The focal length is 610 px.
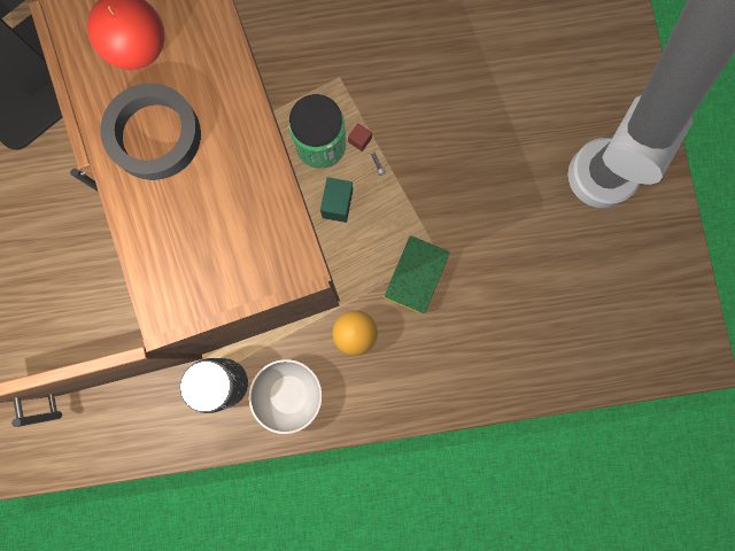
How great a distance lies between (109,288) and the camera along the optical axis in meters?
0.93

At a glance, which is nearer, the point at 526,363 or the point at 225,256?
the point at 225,256

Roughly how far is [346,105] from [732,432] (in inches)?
55.93

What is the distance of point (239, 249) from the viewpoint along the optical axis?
2.283 ft

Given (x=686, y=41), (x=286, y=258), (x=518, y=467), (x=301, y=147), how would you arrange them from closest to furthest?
(x=686, y=41) < (x=286, y=258) < (x=301, y=147) < (x=518, y=467)

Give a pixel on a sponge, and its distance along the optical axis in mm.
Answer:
(417, 274), 910 mm

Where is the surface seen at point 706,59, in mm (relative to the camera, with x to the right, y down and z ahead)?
(321, -205, 574)

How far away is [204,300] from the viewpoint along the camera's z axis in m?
0.69

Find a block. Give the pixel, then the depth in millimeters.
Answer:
[337,200], 900 millimeters

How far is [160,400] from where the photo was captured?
0.91 metres

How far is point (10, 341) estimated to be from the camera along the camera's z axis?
92.0cm

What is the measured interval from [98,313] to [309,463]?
0.88 metres

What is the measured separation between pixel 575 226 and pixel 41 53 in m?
0.89

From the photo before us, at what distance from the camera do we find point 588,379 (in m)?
0.91

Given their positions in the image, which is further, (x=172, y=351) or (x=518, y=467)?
(x=518, y=467)

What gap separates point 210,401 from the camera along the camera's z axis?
0.80 meters

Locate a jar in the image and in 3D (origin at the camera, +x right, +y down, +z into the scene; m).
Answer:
[214, 385], at (-0.203, 0.145, 0.804)

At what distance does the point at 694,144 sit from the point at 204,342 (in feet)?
5.23

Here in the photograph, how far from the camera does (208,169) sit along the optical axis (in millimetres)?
709

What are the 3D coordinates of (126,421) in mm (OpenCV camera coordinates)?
(-359, 218, 904)
